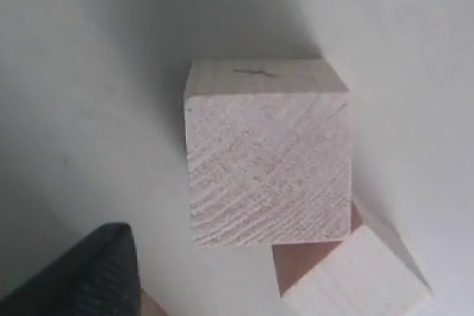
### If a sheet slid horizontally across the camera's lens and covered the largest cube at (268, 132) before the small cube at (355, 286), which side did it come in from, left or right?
left

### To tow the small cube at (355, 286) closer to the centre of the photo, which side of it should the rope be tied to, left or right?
left

